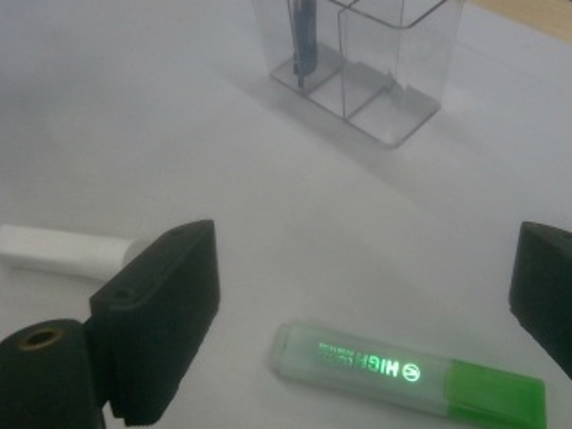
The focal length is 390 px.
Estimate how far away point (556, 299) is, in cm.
7.6
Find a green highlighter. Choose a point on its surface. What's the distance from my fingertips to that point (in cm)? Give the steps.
Where the fingertips would meet: pixel (359, 237), depth ≈ 11.2 cm
Green highlighter: pixel (469, 392), depth ≈ 16.4 cm
Ahead = object depth - fingertip depth = 16.4 - 11.2 = 5.2 cm
Right of the fingertips ≈ 5.1 cm
Down from the fingertips ≈ 6.9 cm
Straight-line distance = √(ahead² + right² + down²) = √(5.2² + 5.1² + 6.9²) = 10.0 cm
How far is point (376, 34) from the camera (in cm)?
19.9
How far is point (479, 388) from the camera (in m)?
0.165
